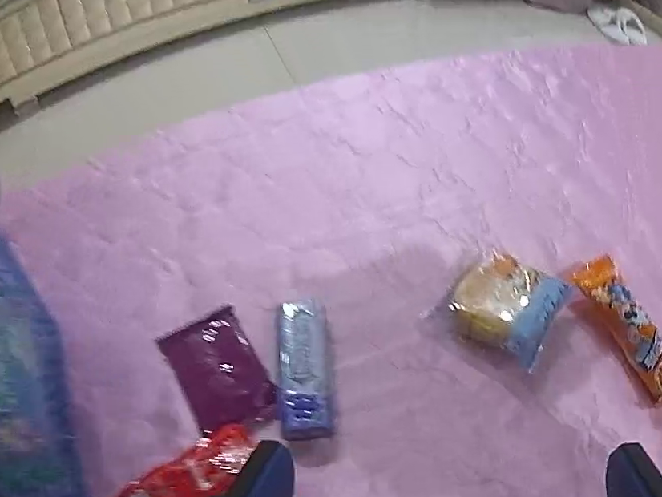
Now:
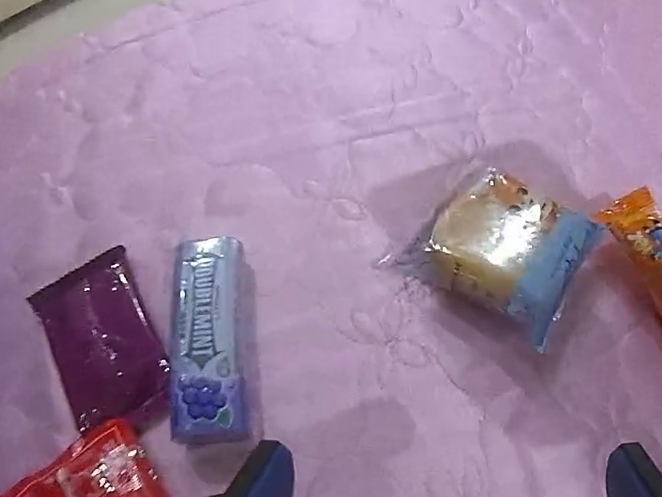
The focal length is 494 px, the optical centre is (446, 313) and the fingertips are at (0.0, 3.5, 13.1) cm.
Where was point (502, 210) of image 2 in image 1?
[501, 279]
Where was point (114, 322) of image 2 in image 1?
[229, 358]
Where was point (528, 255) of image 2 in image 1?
[519, 308]
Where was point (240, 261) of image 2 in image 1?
[324, 317]
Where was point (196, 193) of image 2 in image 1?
[282, 269]
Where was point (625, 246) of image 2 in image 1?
[590, 299]
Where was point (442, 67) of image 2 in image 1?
[455, 170]
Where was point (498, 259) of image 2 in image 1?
[499, 312]
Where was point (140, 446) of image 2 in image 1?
[254, 442]
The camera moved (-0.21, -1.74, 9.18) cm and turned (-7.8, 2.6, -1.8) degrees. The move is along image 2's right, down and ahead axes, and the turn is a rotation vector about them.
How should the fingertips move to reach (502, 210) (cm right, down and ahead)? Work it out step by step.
Match in image 1: (501, 279)
Lens distortion: small
With the camera's turn undone = (501, 279) rotated by (7.8, -2.6, 1.8) degrees = (481, 212)
Shift in x = 481 − 502 = -21 px
Pixels from centre = 481 − 446 = 35 px
Depth = (focal length × move right − pixels from centre × move ahead) ÷ shift = (494 × (-0.21) − 35 × 9.18) ÷ (-21) = (-103.74 − 321.3) ÷ (-21) = -425.04 ÷ (-21) = 20.2 cm
Right of the camera = (x − centre x) × depth ÷ focal length = (502 − 446) × 20.2 ÷ 494 = 2.3 cm
Down from the camera = (y − centre y) × depth ÷ focal length = (210 − 313) × 20.2 ÷ 494 = -4.2 cm
From the fingertips = (right, down, depth) − fingertips = (2.3, -4.2, 20.2) − (0.0, 3.5, 13.1) = (2.3, -7.7, 7.1) cm
Between the fingers? no
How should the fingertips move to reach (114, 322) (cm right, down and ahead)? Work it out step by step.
Match in image 1: (229, 358)
Lens distortion: too large to triangulate
Depth ≈ 16.8 cm
Right of the camera ≈ -13.6 cm
Down from the camera ≈ 0.4 cm
From the fingertips = (right, down, depth) − fingertips = (-13.6, 0.4, 16.8) − (0.0, 3.5, 13.1) = (-13.6, -3.1, 3.7) cm
Between the fingers? no
